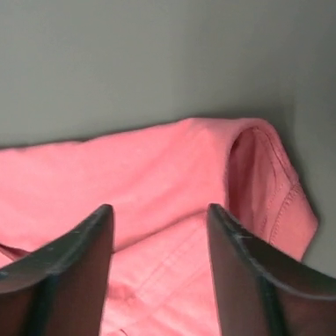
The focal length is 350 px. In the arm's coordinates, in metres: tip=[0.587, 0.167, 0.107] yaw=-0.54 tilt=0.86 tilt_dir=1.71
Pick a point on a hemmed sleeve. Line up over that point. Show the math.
Hemmed sleeve: pixel (274, 187)
Where the gripper would land: (235, 173)
Gap right in the image ≈ 0.025 m
Gap up in the image ≈ -0.004 m
Image right, in the arm's axes = (cos(yaw), sin(yaw)) = (cos(-0.54), sin(-0.54)) = (0.858, -0.514)
Image up, in the arm's axes = (-sin(yaw), cos(yaw)) = (0.514, 0.858)
Move = gap right · image right + gap up · image up = 0.025 · (0.858, -0.514) + (-0.004) · (0.514, 0.858) = (0.019, -0.016) m
Goal = tip + move = (0.587, 0.167) + (0.019, -0.016) = (0.606, 0.151) m
Distance to move = √(0.019² + (-0.016)²) = 0.025 m
Already lined up (within 0.02 m)? 0.025 ≥ 0.02, so no
